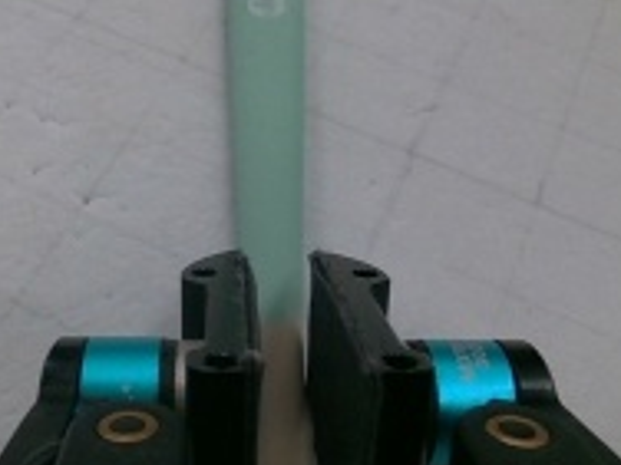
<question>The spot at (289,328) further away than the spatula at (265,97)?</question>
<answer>no</answer>
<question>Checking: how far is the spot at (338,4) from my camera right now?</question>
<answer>around 0.155 meters</answer>
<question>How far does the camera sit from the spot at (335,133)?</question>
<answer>around 0.137 meters</answer>
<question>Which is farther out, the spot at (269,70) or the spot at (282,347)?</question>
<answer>the spot at (269,70)</answer>
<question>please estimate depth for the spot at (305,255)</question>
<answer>around 0.110 meters</answer>
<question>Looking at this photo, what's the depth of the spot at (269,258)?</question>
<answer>around 0.106 meters</answer>
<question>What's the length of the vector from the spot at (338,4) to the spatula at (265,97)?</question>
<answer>around 0.033 meters</answer>
